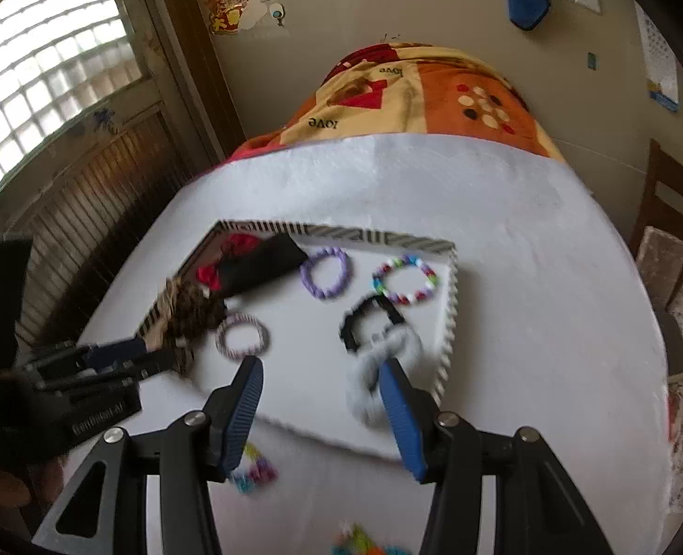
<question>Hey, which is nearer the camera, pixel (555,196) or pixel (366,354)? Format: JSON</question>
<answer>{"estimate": "pixel (366,354)"}</answer>
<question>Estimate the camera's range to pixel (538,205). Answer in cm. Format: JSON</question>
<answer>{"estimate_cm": 34.4}</answer>
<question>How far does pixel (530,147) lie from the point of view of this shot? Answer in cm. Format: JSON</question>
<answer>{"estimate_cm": 38.5}</answer>
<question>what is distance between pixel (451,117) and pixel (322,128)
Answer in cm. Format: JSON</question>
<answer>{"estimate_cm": 23.5}</answer>
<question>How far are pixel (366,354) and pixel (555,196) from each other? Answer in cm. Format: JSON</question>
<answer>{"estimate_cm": 39.1}</answer>
